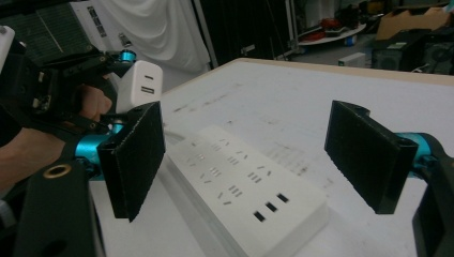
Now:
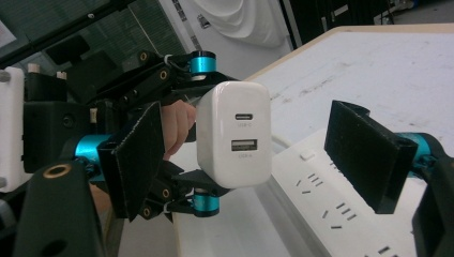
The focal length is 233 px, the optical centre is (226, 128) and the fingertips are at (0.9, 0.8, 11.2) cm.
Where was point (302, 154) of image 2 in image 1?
[194, 142]
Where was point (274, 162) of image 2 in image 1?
[173, 149]
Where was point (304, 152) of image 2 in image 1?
[195, 141]
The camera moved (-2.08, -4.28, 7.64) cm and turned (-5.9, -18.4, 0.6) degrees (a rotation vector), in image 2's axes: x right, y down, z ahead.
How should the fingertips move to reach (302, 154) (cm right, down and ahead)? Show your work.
Match in image 1: (194, 142)
Lens distortion: small
Corrected for the turn = (194, 142) rotated by (5.9, 18.4, -0.6) degrees = (270, 118)
Parallax in y = 118 - 154 = -36 px
Pixels from centre = 118 - 128 = -10 px
Depth = (focal length * move down - pixels from centre * move ahead) / parallax = (233 * (-4.28) - (-10) * 7.64) / (-36) = (-997.24 - (-76.4)) / (-36) = -920.84 / (-36) = 25.6 cm
Right of the camera = (x - centre x) * depth / focal length = (302 - 226) * 25.6 / 233 = 8.4 cm
Down from the camera = (y - centre y) * depth / focal length = (154 - 128) * 25.6 / 233 = 2.9 cm
From the fingertips = (right, down, depth) - fingertips = (8.4, 2.9, 25.6) - (0.9, 0.8, 11.2) = (7.5, 2.1, 14.4) cm
Between the fingers? no
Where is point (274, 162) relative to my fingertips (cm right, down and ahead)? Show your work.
Match in image 1: (173, 149)
Lens distortion: small
Corrected for the turn = (173, 149) rotated by (5.9, 18.4, -0.6) degrees = (249, 125)
Parallax in y = 125 - 162 = -37 px
Pixels from centre = 125 - 128 = -3 px
Depth = (focal length * move down - pixels from centre * move ahead) / parallax = (233 * (-4.28) - (-3) * 7.64) / (-37) = (-997.24 - (-22.92)) / (-37) = -974.32 / (-37) = 26.3 cm
Right of the camera = (x - centre x) * depth / focal length = (274 - 226) * 26.3 / 233 = 5.4 cm
Down from the camera = (y - centre y) * depth / focal length = (162 - 128) * 26.3 / 233 = 3.8 cm
From the fingertips = (right, down, depth) - fingertips = (5.4, 3.8, 26.3) - (0.9, 0.8, 11.2) = (4.5, 3.0, 15.1) cm
Between the fingers? no
